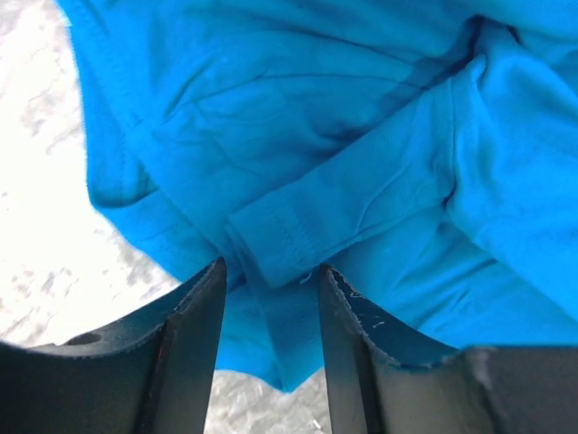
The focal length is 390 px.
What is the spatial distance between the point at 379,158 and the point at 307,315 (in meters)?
0.067

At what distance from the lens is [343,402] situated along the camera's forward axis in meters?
0.081

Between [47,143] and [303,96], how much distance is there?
0.096 m

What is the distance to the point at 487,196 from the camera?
144mm

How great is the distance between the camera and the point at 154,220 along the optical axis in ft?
0.490

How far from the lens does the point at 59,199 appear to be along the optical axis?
14.7cm

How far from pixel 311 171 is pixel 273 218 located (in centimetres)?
2.2

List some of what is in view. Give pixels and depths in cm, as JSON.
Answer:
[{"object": "sleeve hem", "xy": [279, 238], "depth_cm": 13.9}]

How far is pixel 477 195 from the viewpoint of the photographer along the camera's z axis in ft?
0.472

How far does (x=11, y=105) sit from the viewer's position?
0.448 feet

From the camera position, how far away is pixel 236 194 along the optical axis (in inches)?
5.78

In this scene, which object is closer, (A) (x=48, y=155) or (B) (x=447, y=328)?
(A) (x=48, y=155)

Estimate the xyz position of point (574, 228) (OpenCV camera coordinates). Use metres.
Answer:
(0.116, 0.005, 0.155)

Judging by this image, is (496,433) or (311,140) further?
(311,140)

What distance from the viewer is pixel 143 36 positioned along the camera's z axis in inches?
4.95

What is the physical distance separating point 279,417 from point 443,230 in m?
0.119

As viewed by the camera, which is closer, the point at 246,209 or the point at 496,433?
the point at 496,433

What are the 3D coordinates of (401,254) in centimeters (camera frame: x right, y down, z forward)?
(4.6, 1.5, 15.8)
